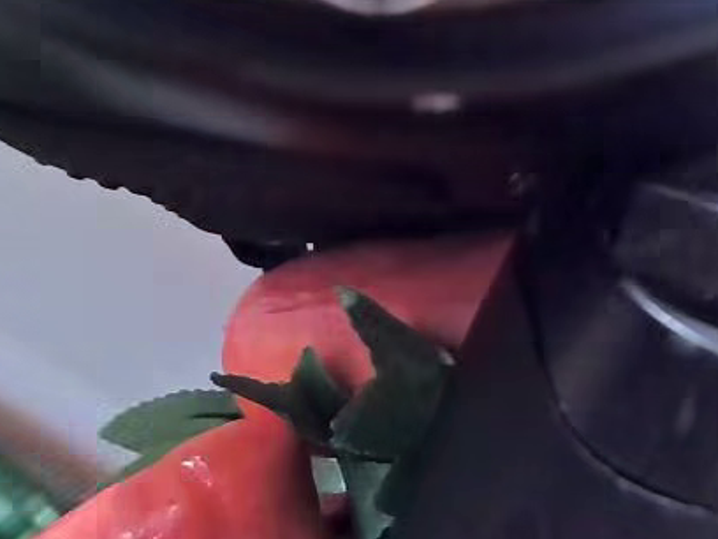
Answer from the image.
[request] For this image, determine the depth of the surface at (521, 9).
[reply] 0.045 m
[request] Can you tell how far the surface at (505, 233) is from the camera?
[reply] 0.068 m
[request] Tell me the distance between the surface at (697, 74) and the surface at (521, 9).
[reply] 0.016 m
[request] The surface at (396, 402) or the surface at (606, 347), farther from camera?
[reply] the surface at (396, 402)
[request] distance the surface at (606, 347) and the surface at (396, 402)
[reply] 0.029 m
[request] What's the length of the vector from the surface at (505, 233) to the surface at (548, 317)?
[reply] 0.023 m
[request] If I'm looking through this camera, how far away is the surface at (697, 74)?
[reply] 0.046 m
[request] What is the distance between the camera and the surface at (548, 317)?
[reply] 0.047 m
